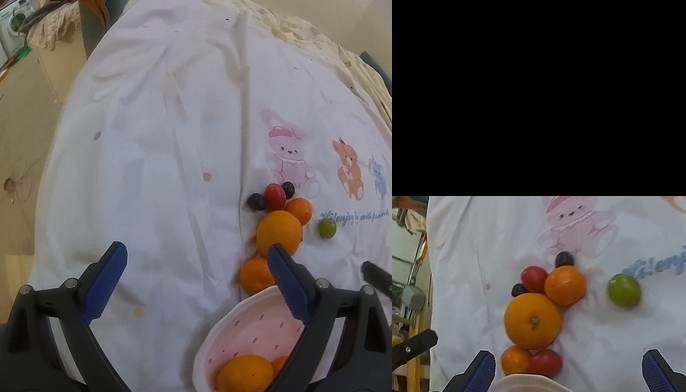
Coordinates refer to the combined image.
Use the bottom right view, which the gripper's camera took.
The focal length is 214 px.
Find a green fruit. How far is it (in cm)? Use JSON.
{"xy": [624, 290], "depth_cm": 18.4}
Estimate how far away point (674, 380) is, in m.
0.079
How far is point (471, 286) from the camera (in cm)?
31.9
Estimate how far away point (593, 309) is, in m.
0.219
